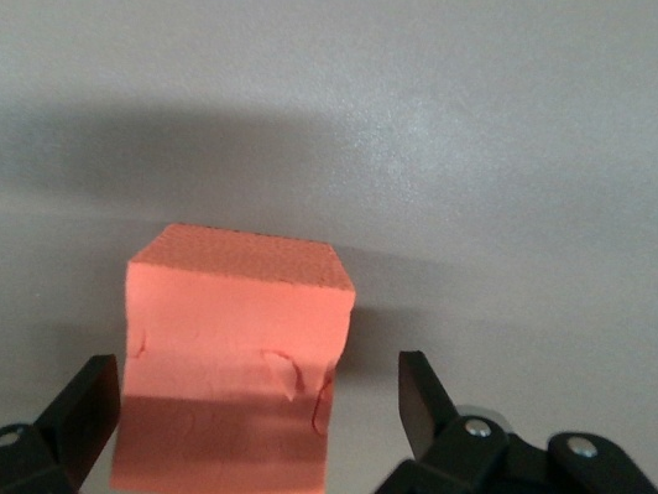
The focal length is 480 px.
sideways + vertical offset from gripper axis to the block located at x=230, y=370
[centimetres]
Left by 0.6 centimetres / up by 1.8 centimetres
